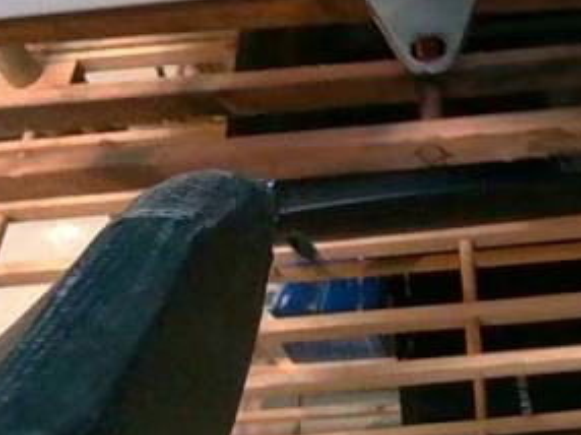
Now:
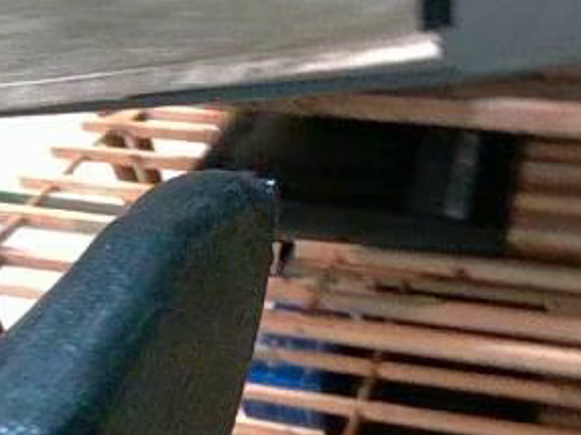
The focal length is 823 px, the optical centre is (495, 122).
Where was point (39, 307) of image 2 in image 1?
on the gripper
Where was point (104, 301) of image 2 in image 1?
on the gripper
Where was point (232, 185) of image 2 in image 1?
on the gripper
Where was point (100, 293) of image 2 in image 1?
on the gripper
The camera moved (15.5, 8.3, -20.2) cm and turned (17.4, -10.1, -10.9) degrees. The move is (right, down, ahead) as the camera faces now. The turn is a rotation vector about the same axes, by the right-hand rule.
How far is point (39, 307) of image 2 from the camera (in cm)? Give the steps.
Same point in image 1: it moves with the camera, so can't triangulate
Depth ≈ 6.7 cm
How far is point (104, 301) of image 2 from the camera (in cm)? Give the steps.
Same point in image 1: it moves with the camera, so can't triangulate
Depth ≈ 6.6 cm
